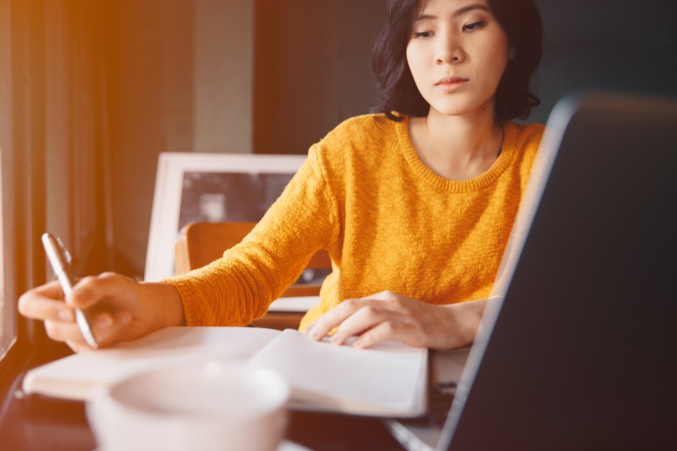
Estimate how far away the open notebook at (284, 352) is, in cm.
53.2
